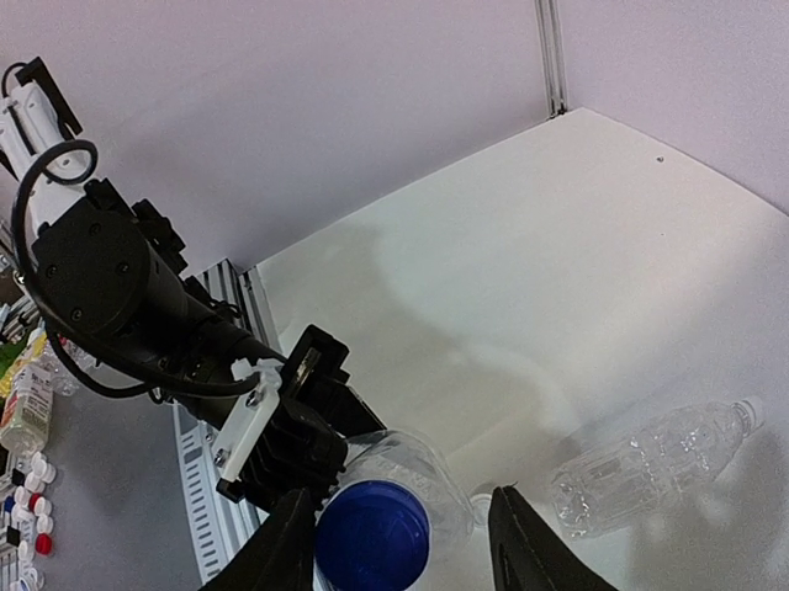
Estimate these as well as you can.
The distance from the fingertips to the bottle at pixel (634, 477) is 304 mm.
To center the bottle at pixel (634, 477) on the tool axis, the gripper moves 203 mm right and 179 mm down.
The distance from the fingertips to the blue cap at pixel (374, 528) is 9 mm.
